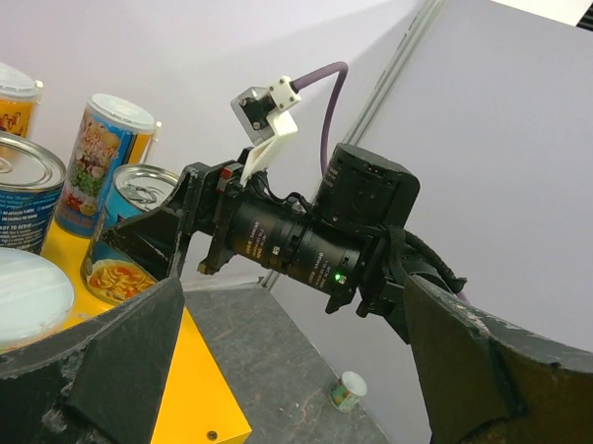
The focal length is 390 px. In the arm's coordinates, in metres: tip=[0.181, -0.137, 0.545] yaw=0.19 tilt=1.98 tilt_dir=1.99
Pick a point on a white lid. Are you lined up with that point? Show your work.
White lid: pixel (26, 295)
Going straight down, the gripper lands: below the picture
Error right in the picture ≈ -0.115 m
Error up in the picture ≈ 0.057 m
Picture right, in the arm's axes = (cos(yaw), sin(yaw)) = (cos(0.19), sin(0.19)) = (0.982, 0.189)
Picture up, in the arm's axes = (-sin(yaw), cos(yaw)) = (-0.189, 0.982)
Move = error right × picture right + error up × picture up = -0.115 × (0.982, 0.189) + 0.057 × (-0.189, 0.982) = (-0.124, 0.034) m
Target = tip + move = (0.181, -0.137) + (-0.124, 0.034) = (0.057, -0.103) m
Length of the move = √((-0.124)² + 0.034²) = 0.129 m
Lined up (within 0.02 m)? 0.129 ≥ 0.02, so no
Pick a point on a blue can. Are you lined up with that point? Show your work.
Blue can: pixel (117, 130)
Going straight down, the gripper lands: below the picture
Error right in the picture ≈ -0.160 m
Error up in the picture ≈ 0.252 m
Picture right, in the arm's axes = (cos(yaw), sin(yaw)) = (cos(0.19), sin(0.19)) = (0.982, 0.189)
Picture up, in the arm's axes = (-sin(yaw), cos(yaw)) = (-0.189, 0.982)
Move = error right × picture right + error up × picture up = -0.160 × (0.982, 0.189) + 0.252 × (-0.189, 0.982) = (-0.205, 0.217) m
Target = tip + move = (0.181, -0.137) + (-0.205, 0.217) = (-0.024, 0.080) m
Length of the move = √((-0.205)² + 0.217²) = 0.299 m
Lined up (within 0.02 m)? 0.299 ≥ 0.02, so no
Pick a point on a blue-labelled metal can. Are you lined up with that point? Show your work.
Blue-labelled metal can: pixel (141, 186)
Going straight down, the gripper lands: below the picture
Error right in the picture ≈ -0.110 m
Error up in the picture ≈ 0.197 m
Picture right, in the arm's axes = (cos(yaw), sin(yaw)) = (cos(0.19), sin(0.19)) = (0.982, 0.189)
Picture up, in the arm's axes = (-sin(yaw), cos(yaw)) = (-0.189, 0.982)
Move = error right × picture right + error up × picture up = -0.110 × (0.982, 0.189) + 0.197 × (-0.189, 0.982) = (-0.145, 0.173) m
Target = tip + move = (0.181, -0.137) + (-0.145, 0.173) = (0.036, 0.036) m
Length of the move = √((-0.145)² + 0.173²) = 0.226 m
Lined up (within 0.02 m)? 0.226 ≥ 0.02, so no
